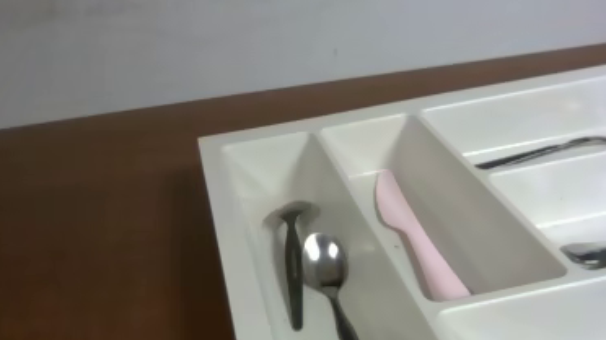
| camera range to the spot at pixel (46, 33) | 55.4 centimetres |
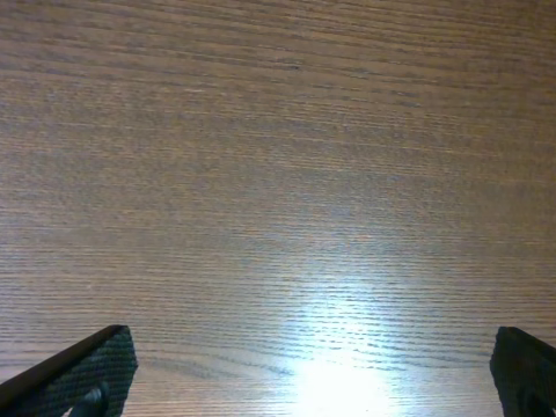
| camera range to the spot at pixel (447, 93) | 19.4 centimetres |
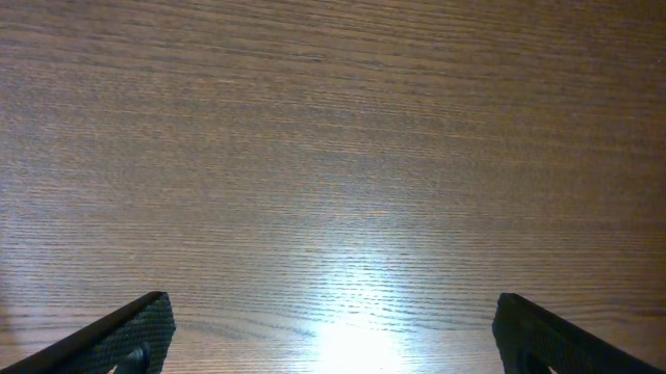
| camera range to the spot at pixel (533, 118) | 21.6 centimetres |
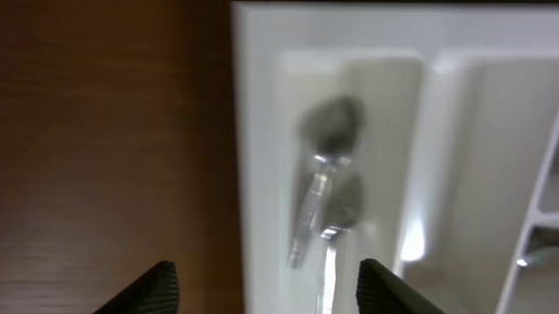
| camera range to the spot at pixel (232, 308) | 26.1 centimetres |
